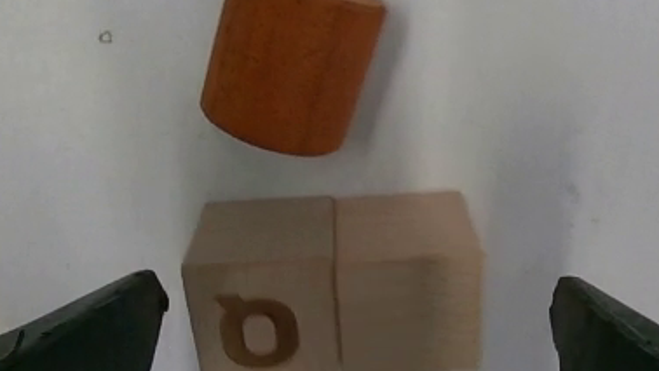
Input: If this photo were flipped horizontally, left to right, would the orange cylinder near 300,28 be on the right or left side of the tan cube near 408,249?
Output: Right.
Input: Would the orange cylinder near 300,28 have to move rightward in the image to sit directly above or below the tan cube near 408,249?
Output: Yes.
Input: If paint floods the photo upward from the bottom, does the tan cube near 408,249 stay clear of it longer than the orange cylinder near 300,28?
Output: No.
